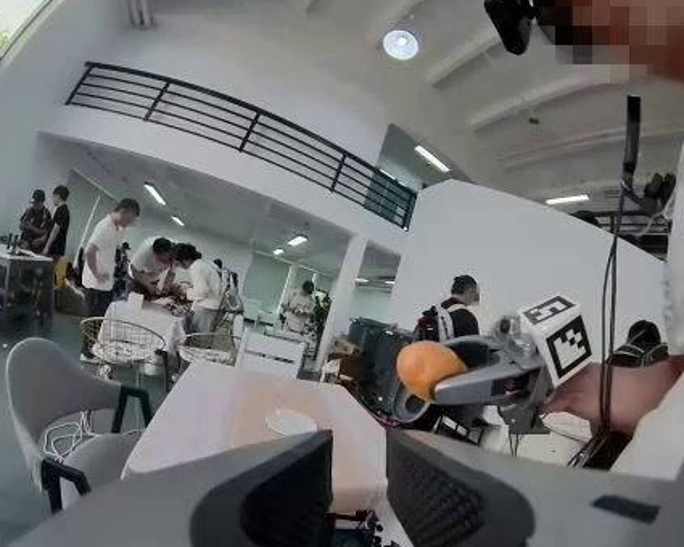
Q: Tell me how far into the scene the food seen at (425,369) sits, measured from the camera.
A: 0.24 m
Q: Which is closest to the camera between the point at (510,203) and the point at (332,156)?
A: the point at (510,203)
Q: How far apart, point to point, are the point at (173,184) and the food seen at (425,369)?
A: 5.10 m
